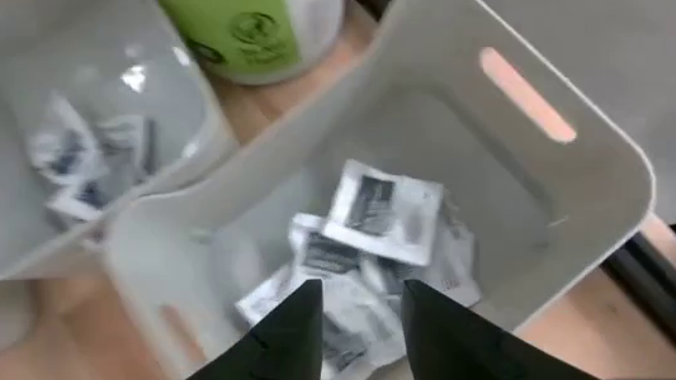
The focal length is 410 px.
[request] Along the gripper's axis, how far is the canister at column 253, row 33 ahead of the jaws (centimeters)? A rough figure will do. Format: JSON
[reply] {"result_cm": 14}
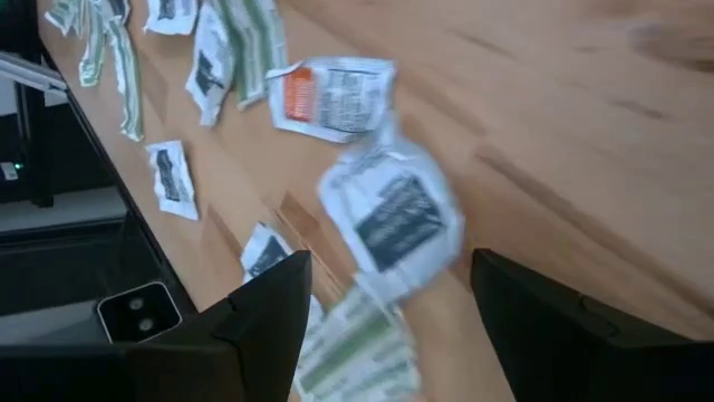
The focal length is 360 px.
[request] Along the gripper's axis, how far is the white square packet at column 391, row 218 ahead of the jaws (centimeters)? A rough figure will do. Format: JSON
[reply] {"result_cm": 1}
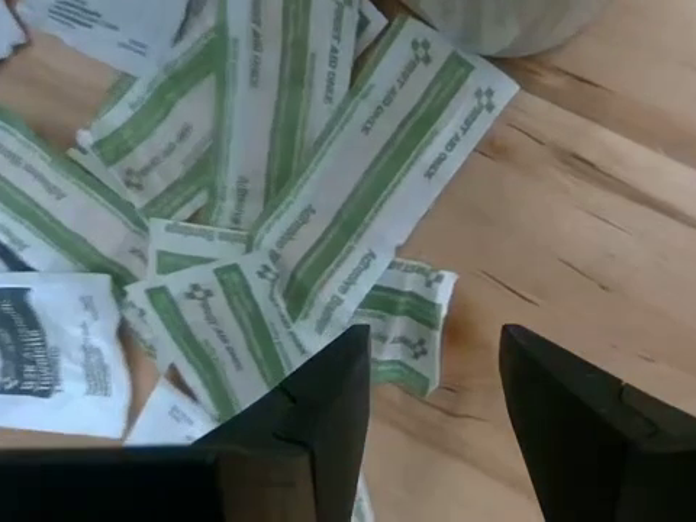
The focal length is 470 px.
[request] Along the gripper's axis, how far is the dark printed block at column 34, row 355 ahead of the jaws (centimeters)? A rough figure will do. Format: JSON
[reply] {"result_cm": 3}
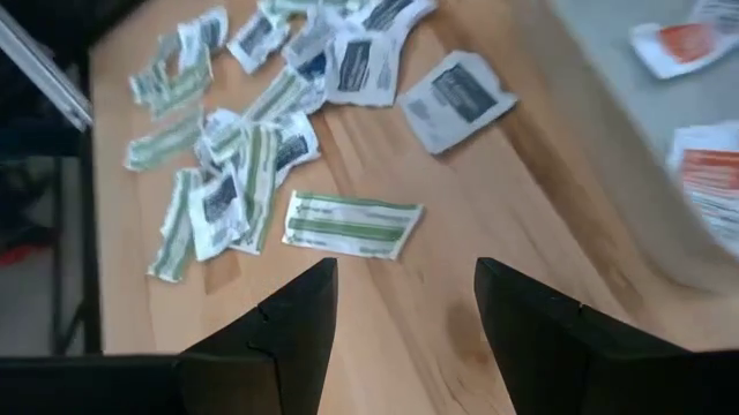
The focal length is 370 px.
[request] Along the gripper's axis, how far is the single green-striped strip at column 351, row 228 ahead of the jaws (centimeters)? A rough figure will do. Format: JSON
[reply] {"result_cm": 10}
